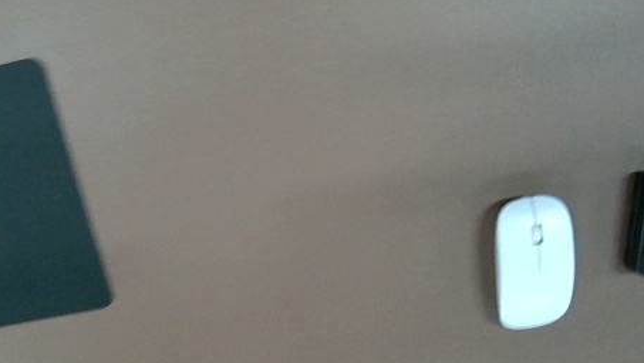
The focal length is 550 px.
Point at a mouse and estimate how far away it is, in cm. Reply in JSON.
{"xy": [535, 227], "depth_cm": 42.0}
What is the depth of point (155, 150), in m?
0.431
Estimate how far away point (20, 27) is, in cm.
40.6
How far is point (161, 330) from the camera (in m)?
0.475
